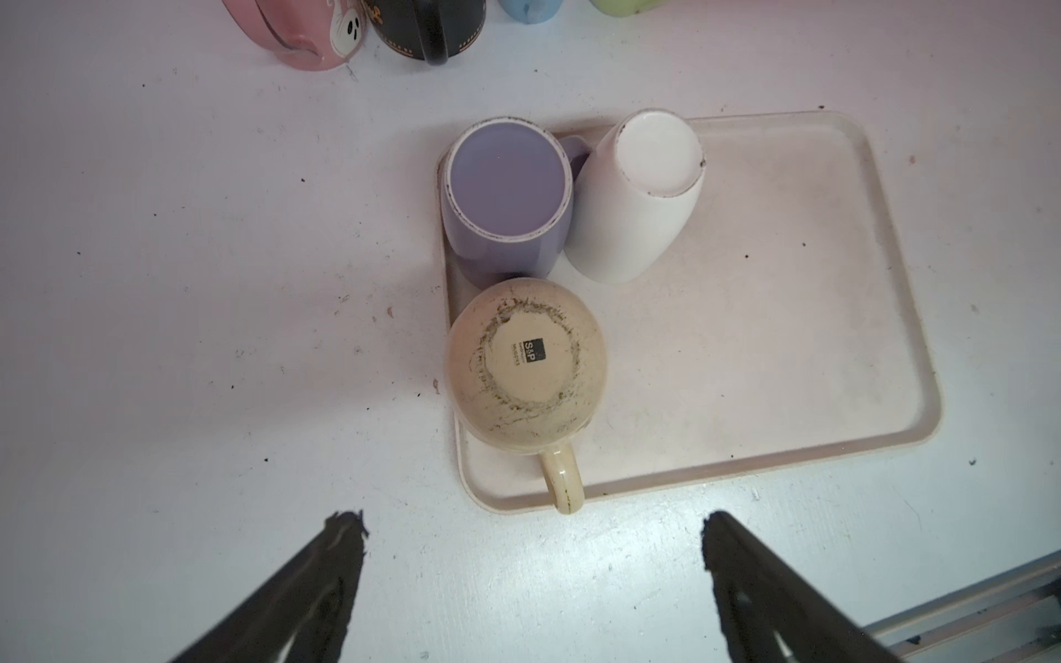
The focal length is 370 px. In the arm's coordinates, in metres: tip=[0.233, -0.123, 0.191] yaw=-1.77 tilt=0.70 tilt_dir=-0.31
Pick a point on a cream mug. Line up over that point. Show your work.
Cream mug: at (525, 348)
Going straight down, the gripper lands at: (508, 460)
Offset right in the image ≈ 0.005 m
Offset up in the image ≈ 0.061 m
Image right, in the arm's axes = (cos(yaw), sin(yaw)) = (cos(-1.77), sin(-1.77)) = (-0.198, -0.980)
Image up, in the arm's axes = (-sin(yaw), cos(yaw)) = (0.980, -0.198)
Move = offset right × image right + offset up × image up = 0.005 × (-0.198, -0.980) + 0.061 × (0.980, -0.198) = (0.059, -0.017) m
New position = tip + move = (0.233, -0.123) + (0.059, -0.017) = (0.292, -0.140) m
Distance to move = √(0.059² + (-0.017)²) = 0.061 m
Lined up before moving (within 0.02 m)? 0.061 ≥ 0.02, so no
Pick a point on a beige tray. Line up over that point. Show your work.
Beige tray: at (771, 364)
Going straight down, the gripper lands at: (508, 460)
Offset right in the image ≈ 0.209 m
Offset up in the image ≈ 0.065 m
Image right, in the arm's axes = (cos(yaw), sin(yaw)) = (cos(-1.77), sin(-1.77)) = (-0.198, -0.980)
Image up, in the arm's axes = (-sin(yaw), cos(yaw)) = (0.980, -0.198)
Move = offset right × image right + offset up × image up = 0.209 × (-0.198, -0.980) + 0.065 × (0.980, -0.198) = (0.022, -0.218) m
New position = tip + move = (0.233, -0.123) + (0.022, -0.218) = (0.255, -0.341) m
Distance to move = √(0.022² + (-0.218)²) = 0.219 m
Lined up before moving (within 0.02 m)? 0.219 ≥ 0.02, so no
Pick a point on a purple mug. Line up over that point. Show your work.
Purple mug: at (510, 171)
Going straight down, the gripper lands at: (508, 460)
Offset right in the image ≈ -0.003 m
Offset up in the image ≈ 0.157 m
Image right, in the arm's axes = (cos(yaw), sin(yaw)) = (cos(-1.77), sin(-1.77)) = (-0.198, -0.980)
Image up, in the arm's axes = (-sin(yaw), cos(yaw)) = (0.980, -0.198)
Move = offset right × image right + offset up × image up = -0.003 × (-0.198, -0.980) + 0.157 × (0.980, -0.198) = (0.154, -0.028) m
New position = tip + move = (0.233, -0.123) + (0.154, -0.028) = (0.387, -0.151) m
Distance to move = √(0.154² + (-0.028)²) = 0.157 m
Lined up before moving (within 0.02 m)? 0.157 ≥ 0.02, so no
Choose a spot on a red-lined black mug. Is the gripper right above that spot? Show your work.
Red-lined black mug: at (429, 29)
Going straight down, the gripper lands at: (508, 460)
Offset right in the image ≈ -0.056 m
Offset up in the image ≈ 0.258 m
Image right, in the arm's axes = (cos(yaw), sin(yaw)) = (cos(-1.77), sin(-1.77)) = (-0.198, -0.980)
Image up, in the arm's axes = (-sin(yaw), cos(yaw)) = (0.980, -0.198)
Move = offset right × image right + offset up × image up = -0.056 × (-0.198, -0.980) + 0.258 × (0.980, -0.198) = (0.264, 0.004) m
New position = tip + move = (0.233, -0.123) + (0.264, 0.004) = (0.497, -0.119) m
Distance to move = √(0.264² + 0.004²) = 0.264 m
Lined up (within 0.02 m)? 0.264 ≥ 0.02, so no
